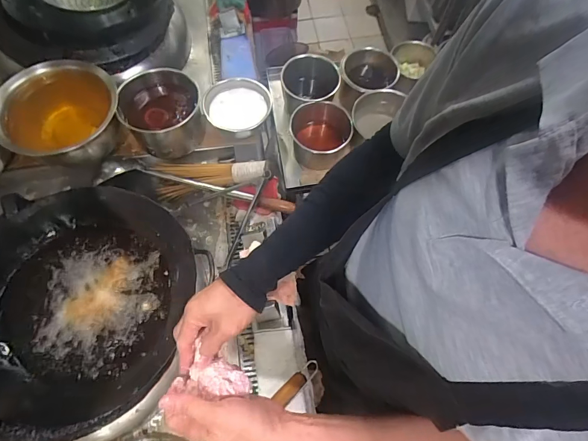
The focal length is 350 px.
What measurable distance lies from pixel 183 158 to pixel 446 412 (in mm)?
814

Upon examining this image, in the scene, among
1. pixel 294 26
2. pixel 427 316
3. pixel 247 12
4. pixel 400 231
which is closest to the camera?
pixel 427 316

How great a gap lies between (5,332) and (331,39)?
195.8 centimetres

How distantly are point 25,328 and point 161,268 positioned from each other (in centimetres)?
27.4

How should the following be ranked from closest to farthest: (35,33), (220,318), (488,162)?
(488,162)
(220,318)
(35,33)

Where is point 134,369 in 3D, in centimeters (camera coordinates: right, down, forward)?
(-29.9, 27.8, 65.6)

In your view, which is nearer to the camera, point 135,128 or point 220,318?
point 220,318

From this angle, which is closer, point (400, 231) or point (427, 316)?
point (427, 316)

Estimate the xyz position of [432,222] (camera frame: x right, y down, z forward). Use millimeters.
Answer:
(116, 2, 293)

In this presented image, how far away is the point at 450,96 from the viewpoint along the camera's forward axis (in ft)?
0.981

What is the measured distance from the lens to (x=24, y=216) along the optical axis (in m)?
0.708

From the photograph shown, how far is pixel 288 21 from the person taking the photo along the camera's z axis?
1.652m

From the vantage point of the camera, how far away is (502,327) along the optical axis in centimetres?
24.0

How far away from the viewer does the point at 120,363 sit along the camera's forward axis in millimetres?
666

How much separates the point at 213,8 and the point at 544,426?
1165mm

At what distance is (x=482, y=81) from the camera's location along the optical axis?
267mm

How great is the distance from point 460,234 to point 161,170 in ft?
2.493

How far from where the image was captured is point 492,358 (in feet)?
0.804

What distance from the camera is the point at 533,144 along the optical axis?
201 mm

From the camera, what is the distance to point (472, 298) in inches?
10.28

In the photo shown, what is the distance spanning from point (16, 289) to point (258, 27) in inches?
57.42

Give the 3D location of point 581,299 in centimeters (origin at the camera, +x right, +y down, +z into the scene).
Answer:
(15.7, 4.3, 19.2)
